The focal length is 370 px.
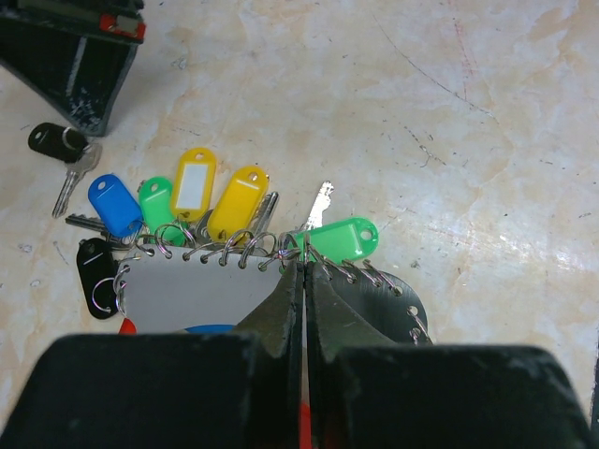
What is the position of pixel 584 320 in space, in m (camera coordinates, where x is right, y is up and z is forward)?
(0.130, -0.044, 0.167)

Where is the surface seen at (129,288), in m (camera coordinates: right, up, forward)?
(-0.086, -0.031, 0.179)

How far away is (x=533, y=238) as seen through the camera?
0.181 metres

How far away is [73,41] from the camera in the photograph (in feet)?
0.553

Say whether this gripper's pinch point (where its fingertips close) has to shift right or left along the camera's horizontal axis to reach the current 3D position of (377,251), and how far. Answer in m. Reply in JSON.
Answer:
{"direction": "right", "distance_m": 0.037}

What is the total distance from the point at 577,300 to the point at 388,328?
0.301 ft

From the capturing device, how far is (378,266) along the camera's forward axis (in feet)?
0.617

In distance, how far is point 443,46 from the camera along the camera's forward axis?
224 mm

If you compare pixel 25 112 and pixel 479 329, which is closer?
pixel 479 329

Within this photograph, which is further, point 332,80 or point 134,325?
point 332,80

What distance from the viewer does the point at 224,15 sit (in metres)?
0.258

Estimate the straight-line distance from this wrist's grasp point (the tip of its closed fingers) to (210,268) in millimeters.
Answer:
48

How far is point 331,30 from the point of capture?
0.788ft

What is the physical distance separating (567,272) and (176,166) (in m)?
0.220

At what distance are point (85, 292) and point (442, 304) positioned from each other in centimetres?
19.0

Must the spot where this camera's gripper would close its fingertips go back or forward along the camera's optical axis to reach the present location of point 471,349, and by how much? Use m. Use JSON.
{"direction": "back", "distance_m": 0.116}

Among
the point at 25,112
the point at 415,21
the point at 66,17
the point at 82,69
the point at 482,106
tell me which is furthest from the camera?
the point at 25,112

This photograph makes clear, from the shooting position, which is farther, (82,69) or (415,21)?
(415,21)

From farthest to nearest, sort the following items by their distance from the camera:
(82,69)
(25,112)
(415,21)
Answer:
1. (25,112)
2. (415,21)
3. (82,69)

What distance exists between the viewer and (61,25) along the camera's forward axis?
15.9 centimetres

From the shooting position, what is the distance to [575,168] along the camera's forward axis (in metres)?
0.189

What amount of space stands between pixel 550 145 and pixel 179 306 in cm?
21.0

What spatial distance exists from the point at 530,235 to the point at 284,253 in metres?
0.123

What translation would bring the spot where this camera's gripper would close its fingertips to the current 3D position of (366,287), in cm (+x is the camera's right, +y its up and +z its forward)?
(2.6, -0.8, 0.9)

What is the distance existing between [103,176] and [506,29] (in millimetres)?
265

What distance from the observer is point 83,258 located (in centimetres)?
20.9

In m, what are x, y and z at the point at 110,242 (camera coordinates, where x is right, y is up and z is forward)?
(-0.113, -0.010, 0.212)
